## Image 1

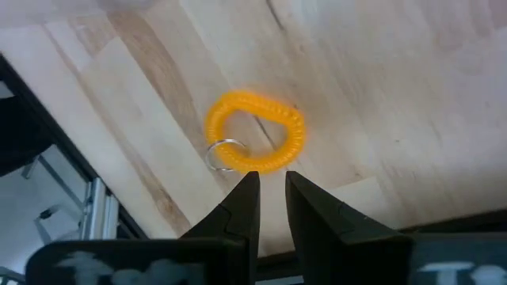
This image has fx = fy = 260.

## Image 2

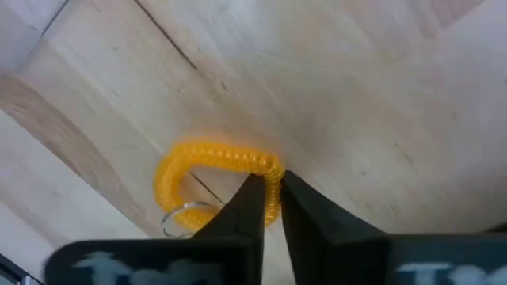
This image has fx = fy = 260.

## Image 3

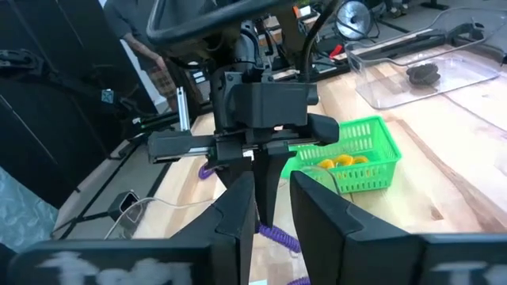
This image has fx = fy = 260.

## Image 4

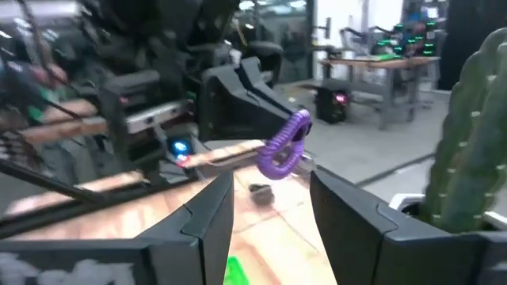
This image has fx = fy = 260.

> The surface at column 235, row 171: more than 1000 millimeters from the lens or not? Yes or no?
no
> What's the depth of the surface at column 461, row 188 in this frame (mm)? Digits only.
268
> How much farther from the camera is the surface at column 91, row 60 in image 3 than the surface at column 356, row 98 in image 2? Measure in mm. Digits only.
2733
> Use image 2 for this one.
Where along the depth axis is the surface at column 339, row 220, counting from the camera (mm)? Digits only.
66
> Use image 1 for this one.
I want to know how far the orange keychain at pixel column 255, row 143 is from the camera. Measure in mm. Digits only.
152
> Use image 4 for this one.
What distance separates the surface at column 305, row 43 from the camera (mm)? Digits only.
4903
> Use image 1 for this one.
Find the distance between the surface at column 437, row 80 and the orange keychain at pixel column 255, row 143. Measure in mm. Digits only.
92
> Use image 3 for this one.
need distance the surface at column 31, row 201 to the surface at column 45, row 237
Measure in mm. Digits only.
331
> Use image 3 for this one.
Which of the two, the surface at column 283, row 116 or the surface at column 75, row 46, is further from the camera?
surface at column 75, row 46
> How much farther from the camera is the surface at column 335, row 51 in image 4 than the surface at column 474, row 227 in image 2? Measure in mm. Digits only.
3849
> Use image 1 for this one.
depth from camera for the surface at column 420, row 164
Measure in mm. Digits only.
127
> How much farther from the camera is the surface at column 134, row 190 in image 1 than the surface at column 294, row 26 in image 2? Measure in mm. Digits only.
124
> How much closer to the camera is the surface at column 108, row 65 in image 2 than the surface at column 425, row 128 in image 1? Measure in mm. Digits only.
25
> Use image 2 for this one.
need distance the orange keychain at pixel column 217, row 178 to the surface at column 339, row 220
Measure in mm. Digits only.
60
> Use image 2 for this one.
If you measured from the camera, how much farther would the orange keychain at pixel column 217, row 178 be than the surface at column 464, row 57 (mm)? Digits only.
33
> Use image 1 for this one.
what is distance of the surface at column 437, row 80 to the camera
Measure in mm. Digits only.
110
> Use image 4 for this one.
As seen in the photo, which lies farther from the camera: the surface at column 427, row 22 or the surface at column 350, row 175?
surface at column 427, row 22
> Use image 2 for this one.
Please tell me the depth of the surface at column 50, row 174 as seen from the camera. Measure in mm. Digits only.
121
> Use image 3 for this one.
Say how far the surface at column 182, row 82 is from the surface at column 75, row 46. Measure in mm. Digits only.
2647
